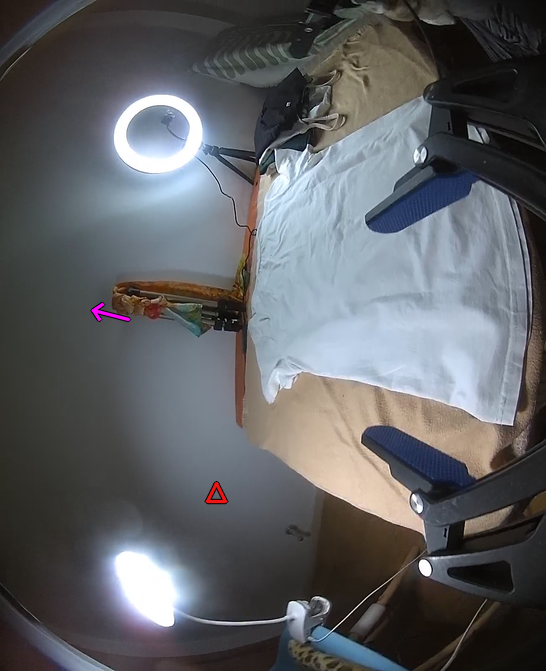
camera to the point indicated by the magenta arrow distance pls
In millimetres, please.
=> It's about 490 millimetres away.
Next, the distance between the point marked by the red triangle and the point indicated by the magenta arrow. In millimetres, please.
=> It comes to 601 millimetres.
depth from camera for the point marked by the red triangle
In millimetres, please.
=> 630 millimetres, roughly.
